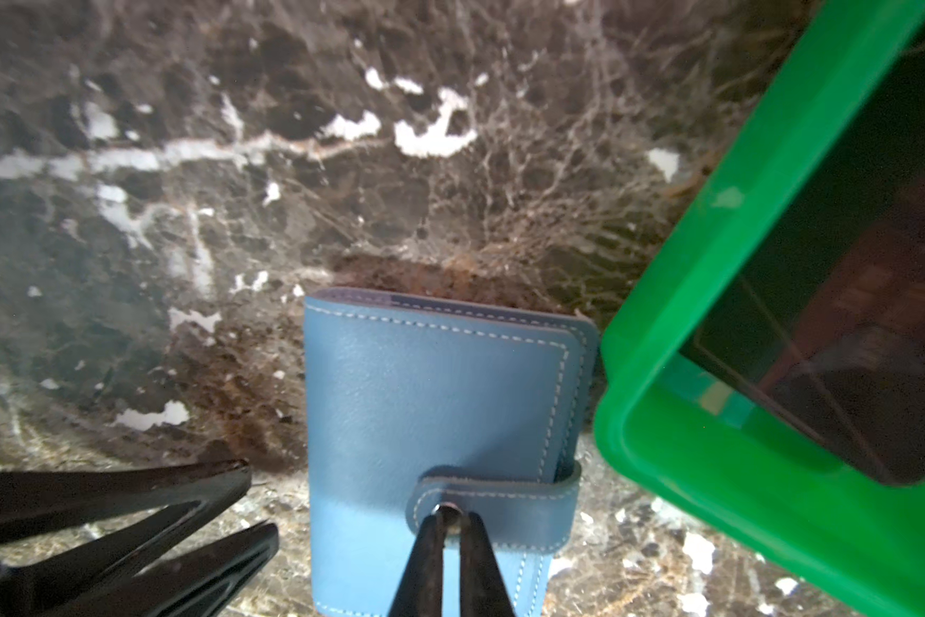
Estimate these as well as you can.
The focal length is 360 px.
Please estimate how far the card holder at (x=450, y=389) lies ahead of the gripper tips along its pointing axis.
About 1.5 cm, forward only.
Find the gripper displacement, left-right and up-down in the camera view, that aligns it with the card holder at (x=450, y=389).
0.2 cm right and 3.2 cm up in the tool frame.
